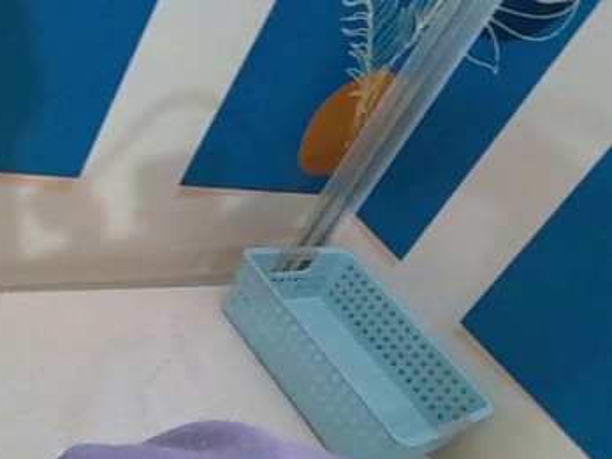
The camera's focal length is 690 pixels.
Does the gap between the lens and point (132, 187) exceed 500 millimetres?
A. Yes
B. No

A.

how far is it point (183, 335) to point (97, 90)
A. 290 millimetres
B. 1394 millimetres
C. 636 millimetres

A.

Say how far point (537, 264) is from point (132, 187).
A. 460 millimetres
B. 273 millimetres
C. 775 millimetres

A.

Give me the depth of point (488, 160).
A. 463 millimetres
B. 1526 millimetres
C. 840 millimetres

C.

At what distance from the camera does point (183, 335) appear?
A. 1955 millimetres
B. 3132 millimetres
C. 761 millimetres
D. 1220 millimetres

C.

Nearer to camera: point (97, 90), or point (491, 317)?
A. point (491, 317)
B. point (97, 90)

B.

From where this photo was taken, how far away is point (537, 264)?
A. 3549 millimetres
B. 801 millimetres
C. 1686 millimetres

B.

